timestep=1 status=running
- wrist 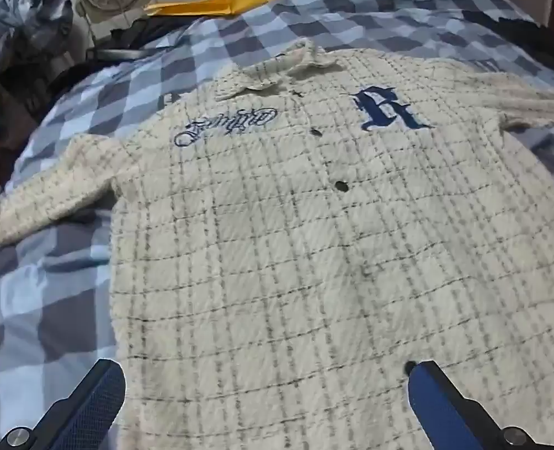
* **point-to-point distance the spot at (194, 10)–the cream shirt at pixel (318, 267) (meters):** 0.901
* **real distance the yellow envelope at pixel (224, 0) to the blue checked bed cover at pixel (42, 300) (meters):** 0.882
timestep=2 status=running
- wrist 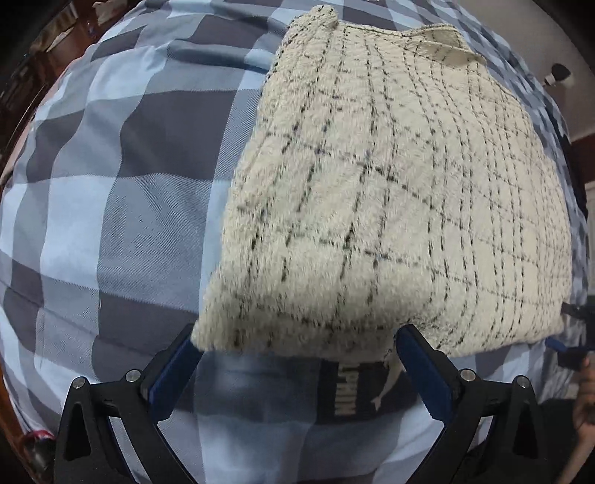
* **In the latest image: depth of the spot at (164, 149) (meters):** 0.094
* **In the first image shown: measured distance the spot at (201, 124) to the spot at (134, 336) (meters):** 0.296
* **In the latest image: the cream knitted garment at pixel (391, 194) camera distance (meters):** 0.102
